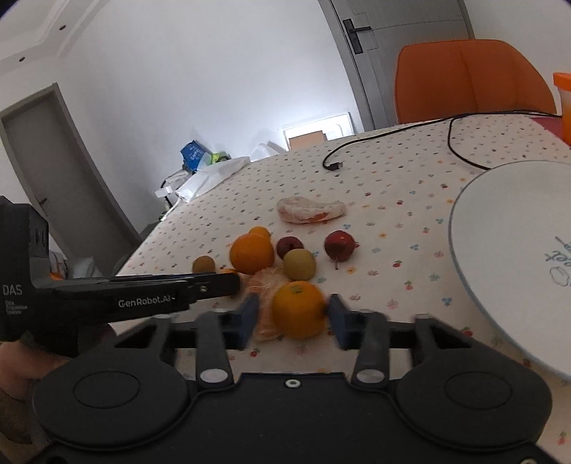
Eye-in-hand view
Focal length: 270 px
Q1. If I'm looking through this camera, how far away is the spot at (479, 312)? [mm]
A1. 128 millimetres

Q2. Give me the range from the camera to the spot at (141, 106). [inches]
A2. 67.1 inches

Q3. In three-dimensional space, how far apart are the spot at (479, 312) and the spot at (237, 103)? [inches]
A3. 70.7 inches

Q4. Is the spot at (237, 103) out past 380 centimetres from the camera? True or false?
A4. false

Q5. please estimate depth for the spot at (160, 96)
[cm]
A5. 163.4 centimetres

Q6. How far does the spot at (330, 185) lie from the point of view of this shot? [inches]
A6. 12.9 inches

